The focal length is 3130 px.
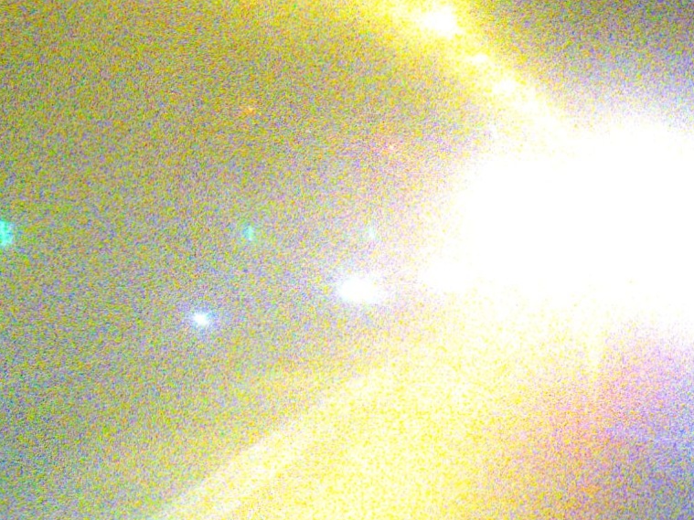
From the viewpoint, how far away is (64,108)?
41306 millimetres

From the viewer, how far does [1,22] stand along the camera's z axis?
36585mm

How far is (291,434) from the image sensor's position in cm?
2282

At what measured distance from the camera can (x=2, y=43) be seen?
3681cm

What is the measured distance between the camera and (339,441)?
22.2m

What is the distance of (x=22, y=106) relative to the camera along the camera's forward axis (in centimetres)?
3909

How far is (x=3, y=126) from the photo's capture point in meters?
37.9

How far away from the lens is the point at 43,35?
3885 centimetres
